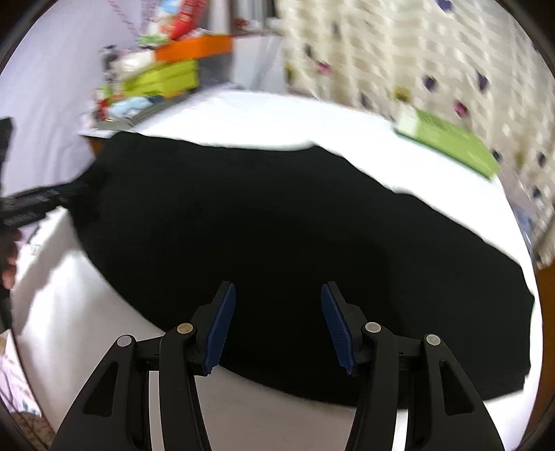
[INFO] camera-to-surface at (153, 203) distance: 18.9 centimeters
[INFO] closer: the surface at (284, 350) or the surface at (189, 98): the surface at (284, 350)
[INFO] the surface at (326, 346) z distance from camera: 11.1 centimeters
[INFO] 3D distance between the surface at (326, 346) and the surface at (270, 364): 3.4 centimeters
